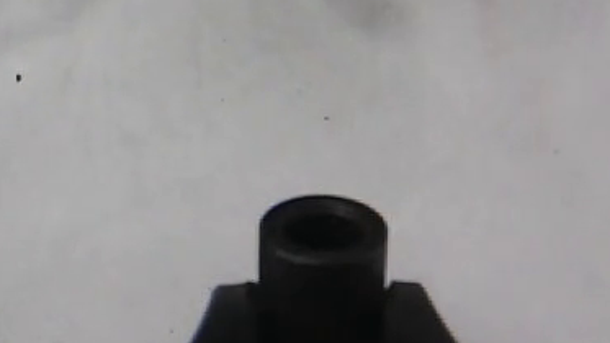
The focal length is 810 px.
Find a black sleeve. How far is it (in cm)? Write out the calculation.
Location: (319, 335)
Edge pixels: (259, 329), (383, 329)
Apparent span = 383 - 259 = 124 px
Actual span ≈ 1.6 cm
Distance = focal length · actual span / apparent span = 810 · 1.6 / 124 = 10.5 cm
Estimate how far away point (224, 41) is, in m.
0.378
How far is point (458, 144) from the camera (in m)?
0.340
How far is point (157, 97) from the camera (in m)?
0.384
